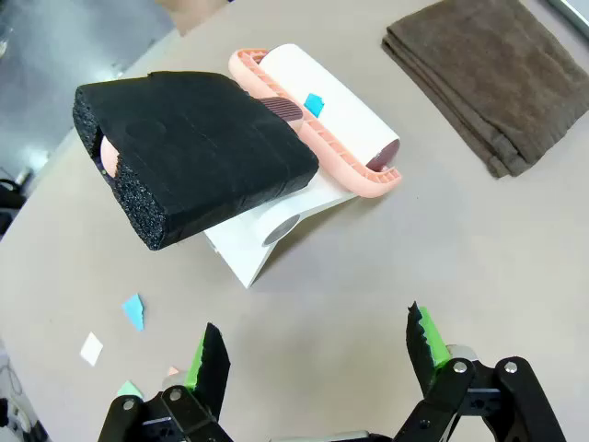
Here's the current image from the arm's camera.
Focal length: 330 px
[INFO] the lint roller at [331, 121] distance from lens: 190 millimetres
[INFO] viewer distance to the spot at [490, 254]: 225 millimetres
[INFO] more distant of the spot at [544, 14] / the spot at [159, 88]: The spot at [544, 14]
